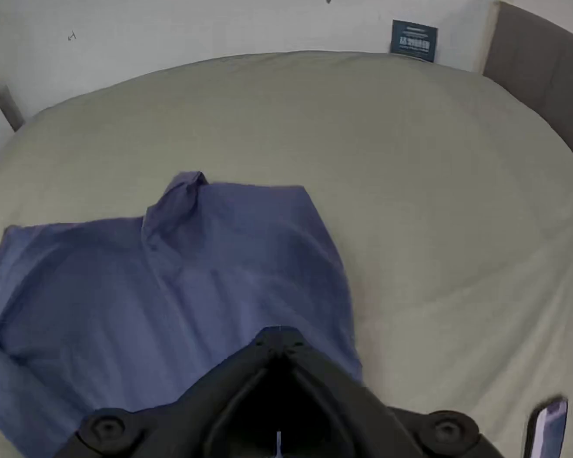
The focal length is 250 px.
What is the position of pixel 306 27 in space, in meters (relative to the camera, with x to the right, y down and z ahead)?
(0.069, -0.650, 0.621)

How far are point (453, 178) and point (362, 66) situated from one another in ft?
1.417

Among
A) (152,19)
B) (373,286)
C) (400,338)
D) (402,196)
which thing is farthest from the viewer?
(152,19)

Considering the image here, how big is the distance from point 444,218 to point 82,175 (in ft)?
1.896

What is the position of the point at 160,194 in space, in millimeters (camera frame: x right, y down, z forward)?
(-168, -45, 301)

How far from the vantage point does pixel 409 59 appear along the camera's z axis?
602mm

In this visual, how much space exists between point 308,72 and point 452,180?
1.365 feet

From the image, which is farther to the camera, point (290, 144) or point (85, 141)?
point (85, 141)

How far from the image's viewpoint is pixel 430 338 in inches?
7.38

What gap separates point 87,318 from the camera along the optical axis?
20.3 centimetres

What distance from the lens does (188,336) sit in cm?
19.2

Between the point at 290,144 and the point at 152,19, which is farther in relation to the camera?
the point at 152,19

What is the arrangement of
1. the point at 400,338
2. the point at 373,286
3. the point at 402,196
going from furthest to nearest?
the point at 402,196 > the point at 373,286 > the point at 400,338

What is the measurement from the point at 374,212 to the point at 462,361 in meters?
0.183

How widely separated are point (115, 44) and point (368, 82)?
35.60 inches

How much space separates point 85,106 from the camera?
59.3 centimetres

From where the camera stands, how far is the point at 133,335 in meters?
0.197

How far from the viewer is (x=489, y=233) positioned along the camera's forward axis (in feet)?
0.774

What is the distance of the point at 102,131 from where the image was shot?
1.435ft

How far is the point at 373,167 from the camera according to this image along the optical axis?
30.7 centimetres

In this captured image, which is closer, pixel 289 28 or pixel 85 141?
pixel 85 141

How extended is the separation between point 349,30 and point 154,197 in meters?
0.789

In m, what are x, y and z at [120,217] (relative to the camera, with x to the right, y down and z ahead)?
(-0.220, -0.014, 0.280)
